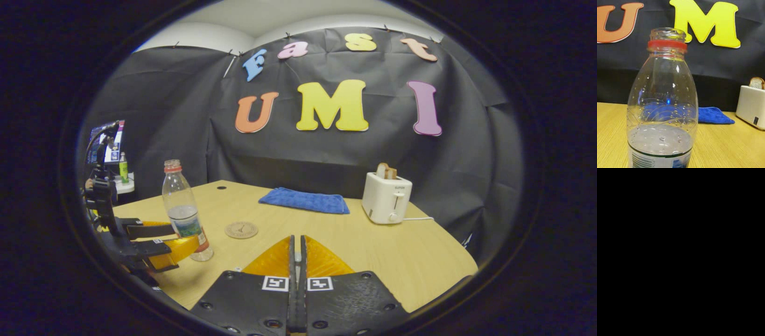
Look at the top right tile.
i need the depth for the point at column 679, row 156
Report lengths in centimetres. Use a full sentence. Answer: The point at column 679, row 156 sits 10.2 cm from the camera.
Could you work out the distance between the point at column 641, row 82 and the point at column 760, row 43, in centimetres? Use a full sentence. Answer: In the real scene, the point at column 641, row 82 and the point at column 760, row 43 are separated by 76.8 cm, point to point.
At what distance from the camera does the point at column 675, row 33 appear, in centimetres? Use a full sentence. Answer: The distance between the camera and the point at column 675, row 33 comes out to 11.0 cm.
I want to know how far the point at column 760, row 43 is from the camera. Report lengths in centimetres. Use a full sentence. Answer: The point at column 760, row 43 is at a depth of 68.6 cm.
